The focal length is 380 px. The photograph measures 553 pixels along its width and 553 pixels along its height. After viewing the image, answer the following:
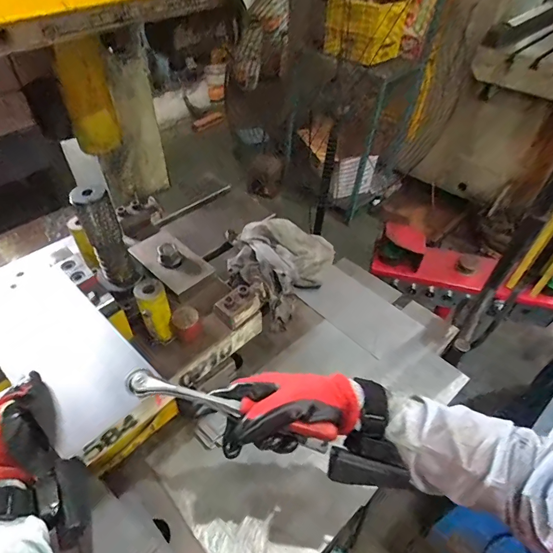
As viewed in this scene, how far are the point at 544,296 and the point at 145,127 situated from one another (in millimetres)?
1192

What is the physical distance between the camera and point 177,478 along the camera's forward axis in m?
0.546

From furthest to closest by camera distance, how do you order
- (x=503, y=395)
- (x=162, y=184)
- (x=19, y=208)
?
(x=503, y=395) → (x=19, y=208) → (x=162, y=184)

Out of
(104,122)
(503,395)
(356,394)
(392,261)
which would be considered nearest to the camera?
(104,122)

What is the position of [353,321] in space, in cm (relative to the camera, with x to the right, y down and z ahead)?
(15.4, 9.1, 77.0)

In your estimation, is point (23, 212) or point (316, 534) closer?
point (316, 534)

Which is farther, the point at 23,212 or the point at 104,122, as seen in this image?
the point at 23,212

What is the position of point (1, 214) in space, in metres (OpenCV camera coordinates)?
(-1.153, -0.259, 1.567)

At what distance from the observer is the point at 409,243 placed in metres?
1.255

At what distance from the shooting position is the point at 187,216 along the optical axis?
3.201 ft

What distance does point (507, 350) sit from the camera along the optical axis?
5.224ft

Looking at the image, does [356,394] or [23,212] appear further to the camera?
[23,212]

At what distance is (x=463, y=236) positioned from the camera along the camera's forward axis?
251.8 centimetres

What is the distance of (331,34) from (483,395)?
2225 millimetres

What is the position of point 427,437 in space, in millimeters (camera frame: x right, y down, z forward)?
(143, 152, 363)

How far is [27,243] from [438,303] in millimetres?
1396

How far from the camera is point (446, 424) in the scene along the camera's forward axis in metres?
0.365

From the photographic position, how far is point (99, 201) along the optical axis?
49.2 centimetres

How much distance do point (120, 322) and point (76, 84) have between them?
31.9 cm

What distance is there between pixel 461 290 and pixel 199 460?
0.983 metres

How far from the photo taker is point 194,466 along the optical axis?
1.826ft

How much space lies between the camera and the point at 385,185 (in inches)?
106.30

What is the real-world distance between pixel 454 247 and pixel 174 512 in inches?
100.59
